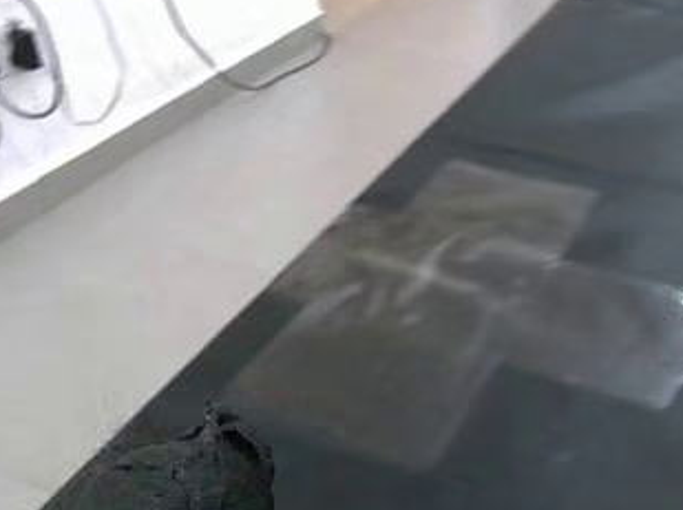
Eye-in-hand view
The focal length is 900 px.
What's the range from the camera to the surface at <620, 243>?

0.302 metres

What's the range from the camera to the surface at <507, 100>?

0.402 metres

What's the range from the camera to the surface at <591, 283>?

0.282 metres

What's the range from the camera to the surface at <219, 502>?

0.084 metres

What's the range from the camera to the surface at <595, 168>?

0.349 metres

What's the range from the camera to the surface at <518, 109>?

0.395 metres

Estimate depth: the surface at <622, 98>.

0.408 metres

